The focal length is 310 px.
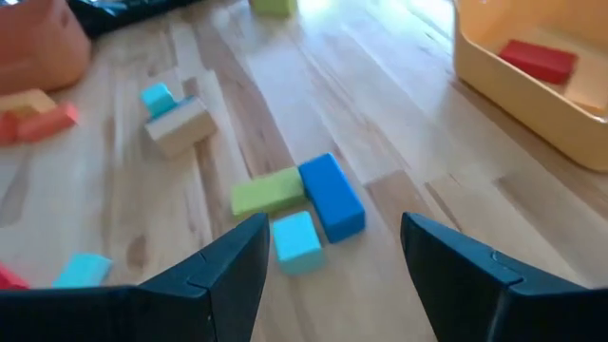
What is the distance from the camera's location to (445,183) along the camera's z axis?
0.252 metres

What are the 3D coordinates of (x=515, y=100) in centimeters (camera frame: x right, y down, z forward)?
(17.1, -6.0, 25.7)

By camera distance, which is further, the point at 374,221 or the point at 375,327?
the point at 374,221

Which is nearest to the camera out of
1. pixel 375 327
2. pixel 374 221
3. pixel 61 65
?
pixel 375 327

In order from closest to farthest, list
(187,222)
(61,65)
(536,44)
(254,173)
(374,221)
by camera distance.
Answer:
(374,221) < (187,222) < (254,173) < (536,44) < (61,65)

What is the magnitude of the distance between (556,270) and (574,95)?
0.532ft

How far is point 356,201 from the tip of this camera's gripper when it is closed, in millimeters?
114

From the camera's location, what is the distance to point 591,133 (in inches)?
8.25

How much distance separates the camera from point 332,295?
0.215 meters

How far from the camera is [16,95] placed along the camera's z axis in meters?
0.386

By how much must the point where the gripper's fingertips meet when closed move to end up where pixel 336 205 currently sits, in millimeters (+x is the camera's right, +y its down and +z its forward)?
(8, 6, 112)

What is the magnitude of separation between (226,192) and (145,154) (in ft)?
0.378

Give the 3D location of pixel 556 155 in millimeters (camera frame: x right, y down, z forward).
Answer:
(199, -13, 250)

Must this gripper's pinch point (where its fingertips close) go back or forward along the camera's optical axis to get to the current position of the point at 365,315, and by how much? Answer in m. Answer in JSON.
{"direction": "forward", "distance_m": 0.095}

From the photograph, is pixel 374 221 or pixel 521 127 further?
pixel 521 127

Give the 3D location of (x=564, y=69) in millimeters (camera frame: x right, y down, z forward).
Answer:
(229, -92, 277)

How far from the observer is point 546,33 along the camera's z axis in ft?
1.059

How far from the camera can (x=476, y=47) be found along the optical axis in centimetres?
26.5

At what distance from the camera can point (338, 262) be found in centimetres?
22.8

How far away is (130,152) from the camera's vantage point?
33.4 cm

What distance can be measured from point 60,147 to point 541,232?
0.482 metres

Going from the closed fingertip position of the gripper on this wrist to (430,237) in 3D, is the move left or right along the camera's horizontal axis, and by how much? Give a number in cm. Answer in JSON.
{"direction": "right", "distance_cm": 2.2}

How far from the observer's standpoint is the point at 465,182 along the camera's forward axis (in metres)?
0.249

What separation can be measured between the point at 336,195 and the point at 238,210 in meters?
0.082

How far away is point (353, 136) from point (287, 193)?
9.0cm

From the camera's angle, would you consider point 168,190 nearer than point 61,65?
Yes

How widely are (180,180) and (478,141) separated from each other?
0.905 ft
